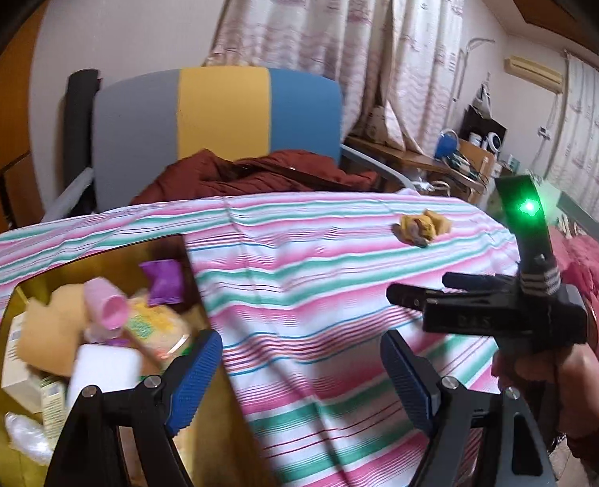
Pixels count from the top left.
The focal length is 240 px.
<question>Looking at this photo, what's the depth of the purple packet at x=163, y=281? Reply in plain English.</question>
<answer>The purple packet at x=163, y=281 sits 21.8cm from the camera.</answer>
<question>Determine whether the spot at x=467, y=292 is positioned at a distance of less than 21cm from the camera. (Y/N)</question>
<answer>Y</answer>
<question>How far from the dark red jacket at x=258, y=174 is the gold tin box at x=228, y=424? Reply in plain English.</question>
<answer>As the crow flies, the gold tin box at x=228, y=424 to the dark red jacket at x=258, y=174 is 57.3cm.</answer>
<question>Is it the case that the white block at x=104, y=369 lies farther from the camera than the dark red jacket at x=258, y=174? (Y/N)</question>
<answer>N</answer>
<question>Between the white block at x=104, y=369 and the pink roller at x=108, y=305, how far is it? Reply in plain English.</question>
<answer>The direct distance between the pink roller at x=108, y=305 and the white block at x=104, y=369 works out to 6.4cm.</answer>
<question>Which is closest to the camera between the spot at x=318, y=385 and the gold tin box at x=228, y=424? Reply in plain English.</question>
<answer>Comparing how far the spot at x=318, y=385 and the gold tin box at x=228, y=424 are from the camera, the nearer is the gold tin box at x=228, y=424.</answer>
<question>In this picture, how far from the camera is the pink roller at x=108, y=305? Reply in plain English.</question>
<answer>Measured from the camera, the pink roller at x=108, y=305 is 16.0cm away.</answer>
